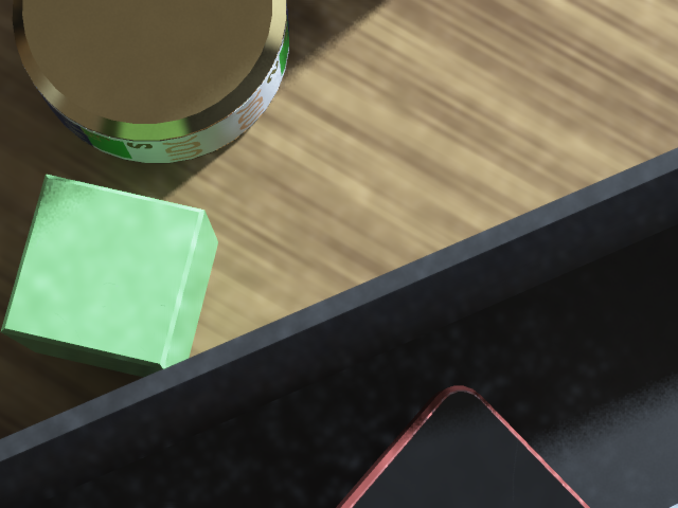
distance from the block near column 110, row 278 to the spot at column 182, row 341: 1.3 inches.
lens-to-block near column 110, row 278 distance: 15.6 inches.
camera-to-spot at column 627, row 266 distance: 17.4 inches.
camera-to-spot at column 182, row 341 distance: 16.4 inches.
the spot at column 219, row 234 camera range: 17.6 inches.
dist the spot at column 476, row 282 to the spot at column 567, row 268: 2.8 inches.
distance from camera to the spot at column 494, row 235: 12.7 inches.
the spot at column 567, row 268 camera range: 16.9 inches.
